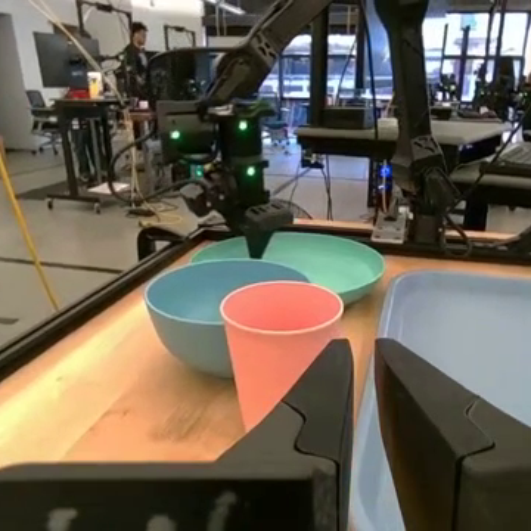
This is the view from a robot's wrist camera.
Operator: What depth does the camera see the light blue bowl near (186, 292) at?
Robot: 18.7 inches.
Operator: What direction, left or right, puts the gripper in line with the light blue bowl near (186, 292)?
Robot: Left.
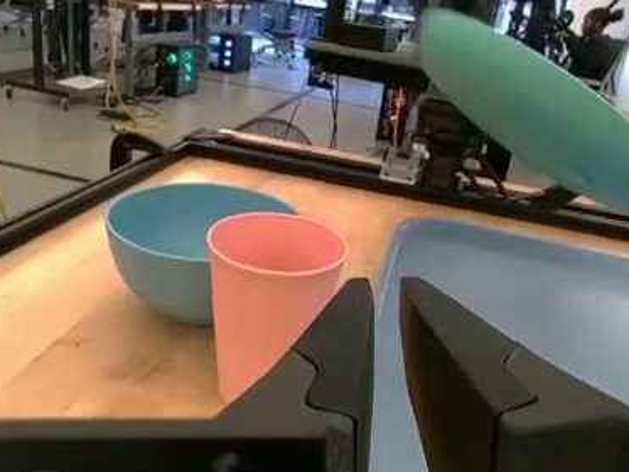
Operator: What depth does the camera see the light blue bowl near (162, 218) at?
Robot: 18.2 inches.
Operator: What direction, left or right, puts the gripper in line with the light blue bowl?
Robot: Left.
